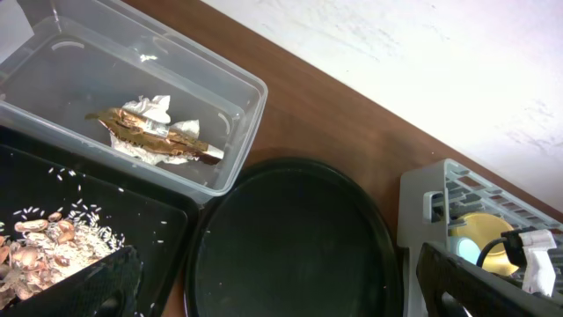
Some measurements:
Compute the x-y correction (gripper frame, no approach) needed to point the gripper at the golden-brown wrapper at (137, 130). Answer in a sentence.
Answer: Move the gripper 0.186 m to the left and 0.055 m down.
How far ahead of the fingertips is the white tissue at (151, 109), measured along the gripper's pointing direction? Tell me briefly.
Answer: 0.300 m ahead.
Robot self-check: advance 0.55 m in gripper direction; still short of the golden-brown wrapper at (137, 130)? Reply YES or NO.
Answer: NO
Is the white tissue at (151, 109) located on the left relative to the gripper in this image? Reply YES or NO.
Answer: YES
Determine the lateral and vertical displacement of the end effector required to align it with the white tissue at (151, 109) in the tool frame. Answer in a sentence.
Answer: In the end effector's frame, pointing the fingers straight at the white tissue at (151, 109) calls for a shift of 0.175 m to the left and 0.036 m down.
